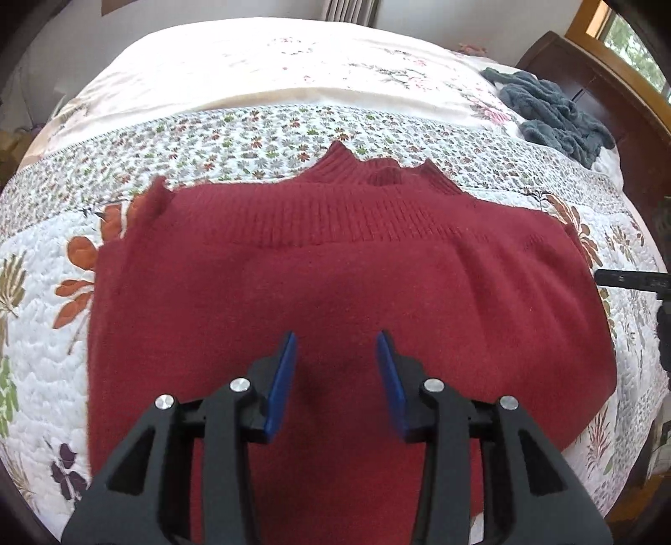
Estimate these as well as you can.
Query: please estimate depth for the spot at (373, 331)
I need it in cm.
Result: 14.7 cm
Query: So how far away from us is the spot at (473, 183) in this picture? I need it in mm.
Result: 298 mm
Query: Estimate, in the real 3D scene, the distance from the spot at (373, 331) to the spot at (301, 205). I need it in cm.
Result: 11.2 cm
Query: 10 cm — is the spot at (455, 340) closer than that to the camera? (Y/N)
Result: N
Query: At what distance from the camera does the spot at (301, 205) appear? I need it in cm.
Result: 19.6 cm
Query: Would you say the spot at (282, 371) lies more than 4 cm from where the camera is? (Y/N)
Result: Y
